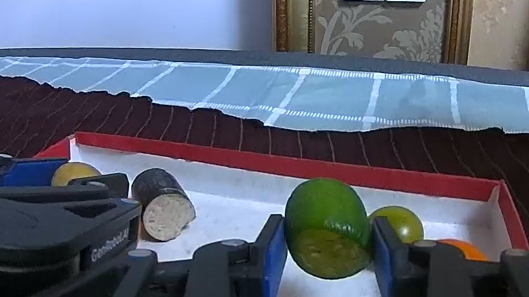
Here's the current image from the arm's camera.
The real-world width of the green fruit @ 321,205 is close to 3 cm.
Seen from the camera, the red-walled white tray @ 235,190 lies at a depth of 28 cm.
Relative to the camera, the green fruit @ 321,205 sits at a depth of 13 cm.
